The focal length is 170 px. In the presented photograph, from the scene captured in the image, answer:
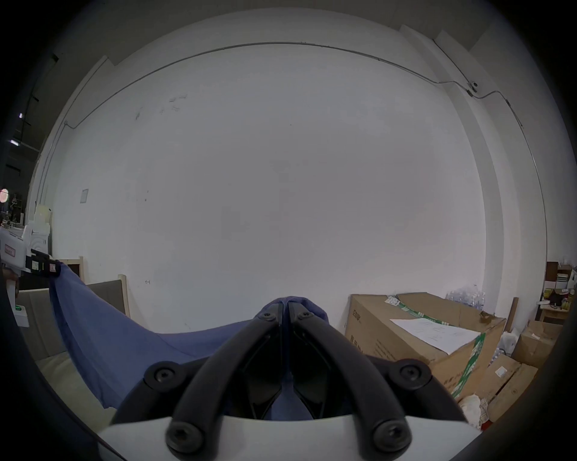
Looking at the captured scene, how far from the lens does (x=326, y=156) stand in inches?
35.11

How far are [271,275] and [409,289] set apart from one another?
0.826 meters

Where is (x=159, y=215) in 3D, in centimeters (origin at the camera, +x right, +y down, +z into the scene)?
(-82.6, -9.7, 88.5)

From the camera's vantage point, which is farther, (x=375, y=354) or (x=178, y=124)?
(x=178, y=124)

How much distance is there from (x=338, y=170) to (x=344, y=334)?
36.17 inches

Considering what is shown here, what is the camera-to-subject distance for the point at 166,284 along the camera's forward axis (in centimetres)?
85.2

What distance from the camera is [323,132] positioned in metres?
0.904

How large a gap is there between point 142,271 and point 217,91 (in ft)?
4.709

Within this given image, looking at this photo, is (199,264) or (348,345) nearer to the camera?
(348,345)

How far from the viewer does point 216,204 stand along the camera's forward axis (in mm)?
884

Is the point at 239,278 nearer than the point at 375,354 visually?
No

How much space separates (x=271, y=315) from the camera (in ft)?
0.284

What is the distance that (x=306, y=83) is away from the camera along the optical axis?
0.945 m

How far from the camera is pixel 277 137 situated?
90.7 centimetres

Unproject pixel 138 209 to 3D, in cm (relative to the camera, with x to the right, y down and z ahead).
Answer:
(-105.0, -15.1, 89.1)

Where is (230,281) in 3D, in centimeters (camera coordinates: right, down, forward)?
(-30.8, 26.7, 85.3)

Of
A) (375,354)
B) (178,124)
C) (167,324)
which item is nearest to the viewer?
(375,354)

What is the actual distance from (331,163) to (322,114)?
370mm

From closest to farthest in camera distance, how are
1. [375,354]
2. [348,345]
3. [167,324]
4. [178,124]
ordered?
[348,345], [375,354], [167,324], [178,124]

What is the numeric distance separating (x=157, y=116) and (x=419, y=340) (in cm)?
207.5

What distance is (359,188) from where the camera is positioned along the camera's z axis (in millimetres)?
874

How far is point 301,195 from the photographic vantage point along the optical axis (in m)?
0.878

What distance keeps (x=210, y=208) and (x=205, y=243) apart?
0.642ft
